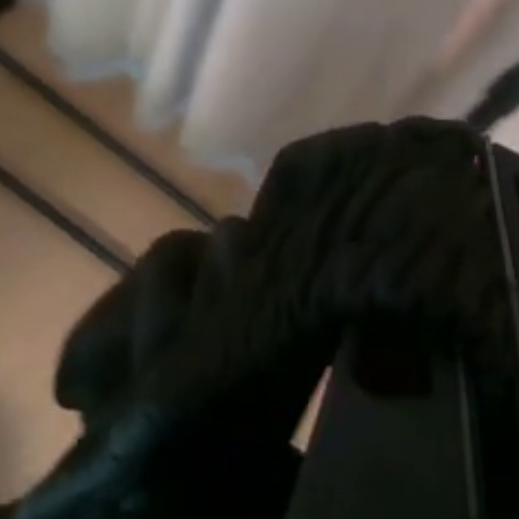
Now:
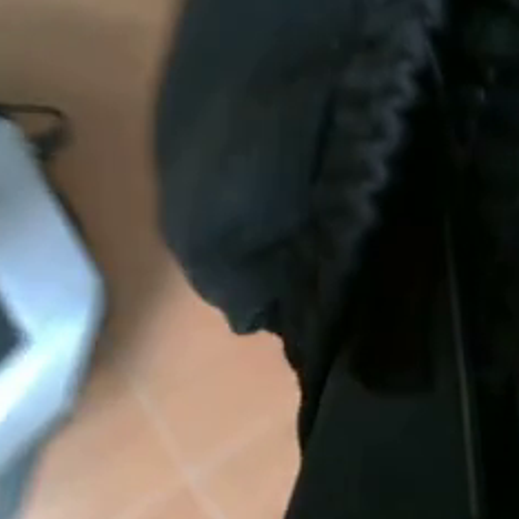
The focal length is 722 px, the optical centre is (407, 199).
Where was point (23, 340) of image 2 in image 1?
out of view
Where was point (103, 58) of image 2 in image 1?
out of view
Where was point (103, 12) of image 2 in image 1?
out of view
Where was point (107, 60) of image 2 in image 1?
out of view
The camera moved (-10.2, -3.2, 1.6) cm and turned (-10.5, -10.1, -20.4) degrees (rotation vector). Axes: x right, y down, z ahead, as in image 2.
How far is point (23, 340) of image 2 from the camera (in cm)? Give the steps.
In image 1: out of view, so can't triangulate
Depth ≈ 80.7 cm
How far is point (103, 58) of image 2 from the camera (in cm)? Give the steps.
In image 1: out of view, so can't triangulate
Depth ≈ 108.8 cm
